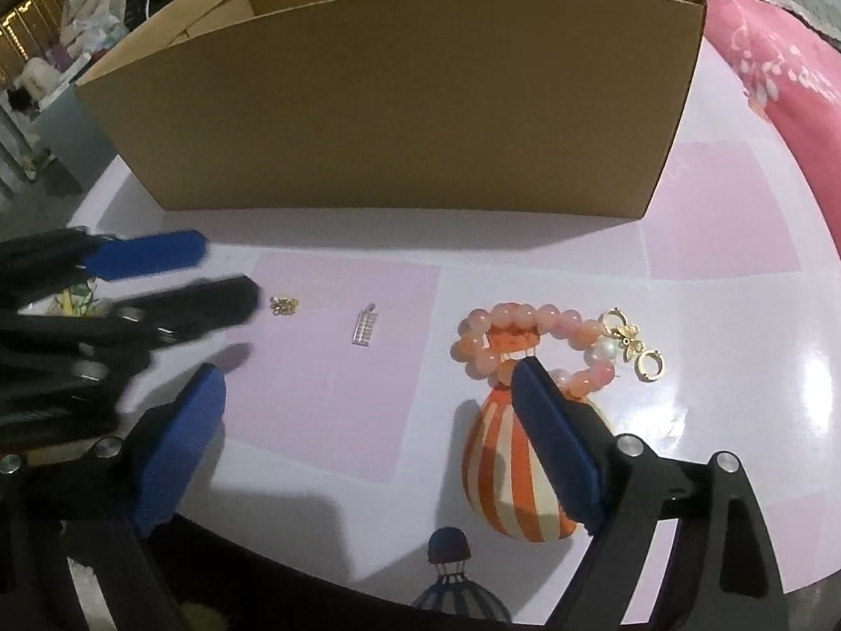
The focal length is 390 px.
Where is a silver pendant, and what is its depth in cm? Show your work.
Location: (366, 329)
Endpoints: (359, 345), (371, 303)
Size in pixels = √((371 − 359)² + (345 − 303)²) = 44 px
Real size ≈ 1.9 cm
Depth = focal length × real size ÷ size in pixels = 390 × 1.9 ÷ 44 = 16.8 cm
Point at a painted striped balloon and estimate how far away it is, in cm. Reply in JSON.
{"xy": [517, 473], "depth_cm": 11.6}
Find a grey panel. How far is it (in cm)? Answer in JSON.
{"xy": [61, 127], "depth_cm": 106.0}
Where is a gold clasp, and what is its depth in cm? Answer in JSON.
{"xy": [635, 344], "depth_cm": 12.7}
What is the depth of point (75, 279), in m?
0.136
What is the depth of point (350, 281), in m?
0.182
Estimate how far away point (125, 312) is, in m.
0.100
